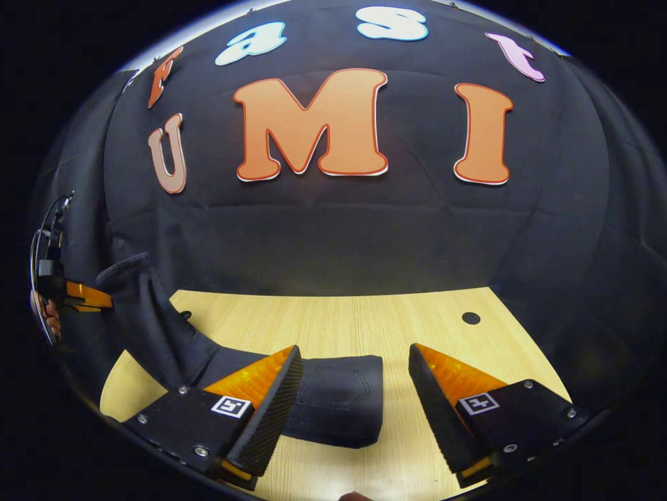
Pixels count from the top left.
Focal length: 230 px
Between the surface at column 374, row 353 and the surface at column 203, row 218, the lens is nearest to the surface at column 374, row 353.
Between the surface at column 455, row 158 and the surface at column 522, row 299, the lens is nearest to the surface at column 455, row 158.
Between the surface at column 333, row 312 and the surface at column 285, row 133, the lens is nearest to the surface at column 285, row 133.
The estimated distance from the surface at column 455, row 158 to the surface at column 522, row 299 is 60.7 centimeters.
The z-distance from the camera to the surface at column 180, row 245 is 66.0 centimeters.
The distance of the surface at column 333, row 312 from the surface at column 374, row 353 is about 18.3 centimeters.
